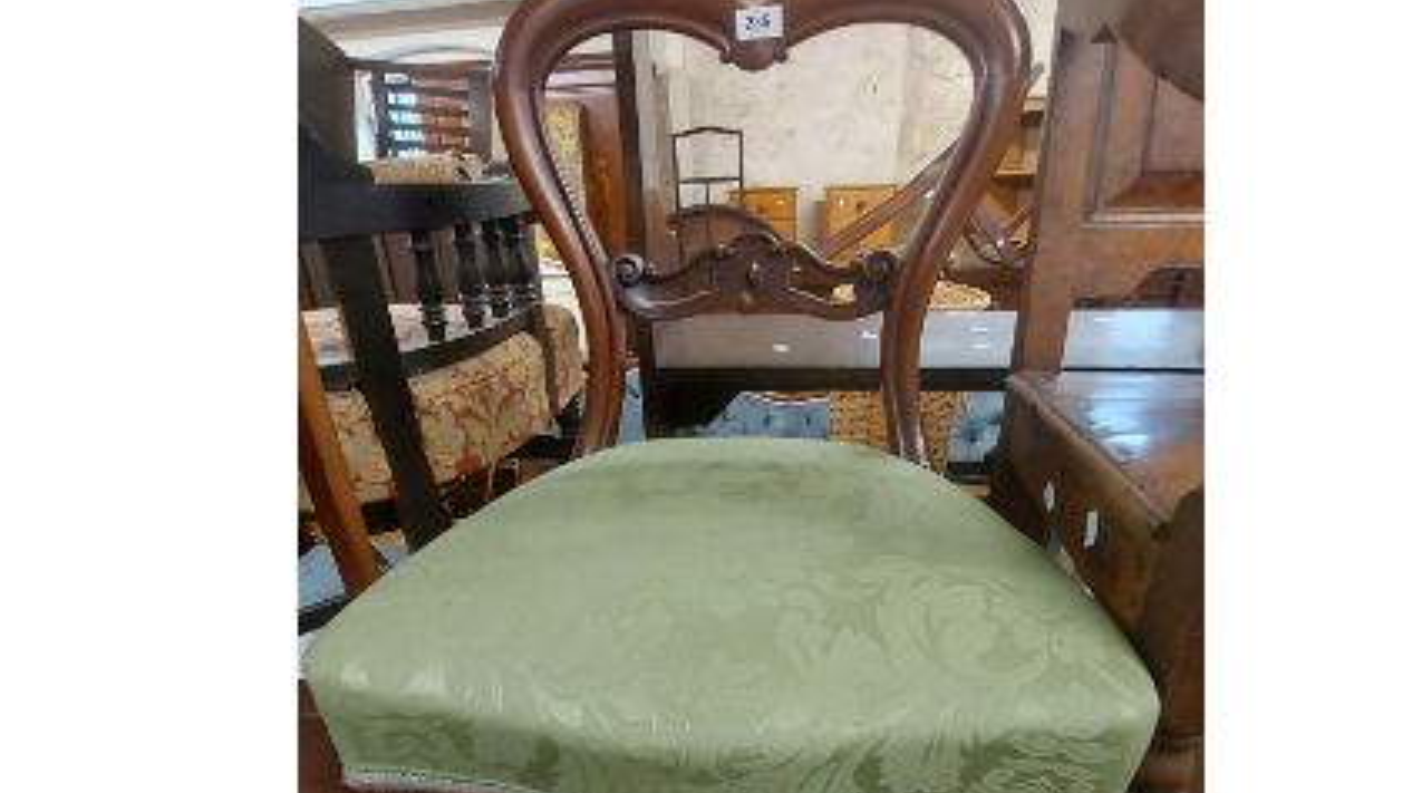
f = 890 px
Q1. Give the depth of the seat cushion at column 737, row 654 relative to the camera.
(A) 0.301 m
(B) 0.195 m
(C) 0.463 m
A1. C

